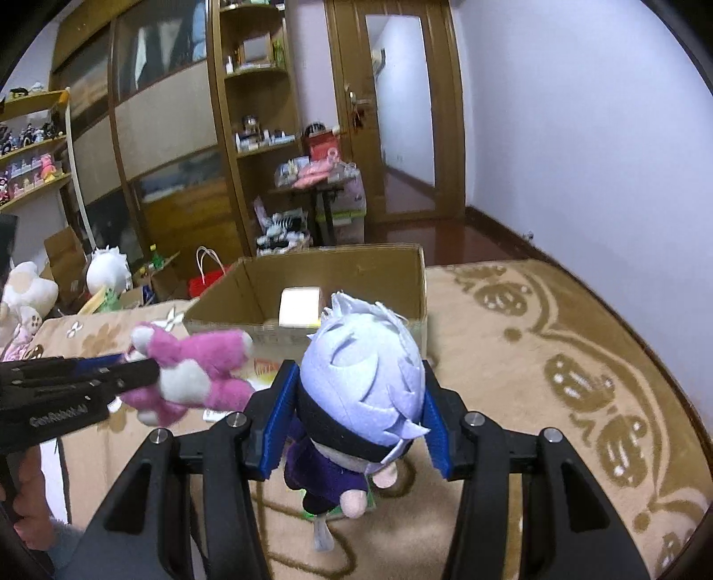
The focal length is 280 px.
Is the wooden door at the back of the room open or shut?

The wooden door is shut.

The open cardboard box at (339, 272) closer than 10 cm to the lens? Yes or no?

no

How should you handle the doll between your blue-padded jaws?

Squeeze it gently, since it is soft, and keep it steady between both jaws as you lift it.

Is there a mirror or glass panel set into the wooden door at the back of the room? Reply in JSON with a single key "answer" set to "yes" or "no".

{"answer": "yes"}

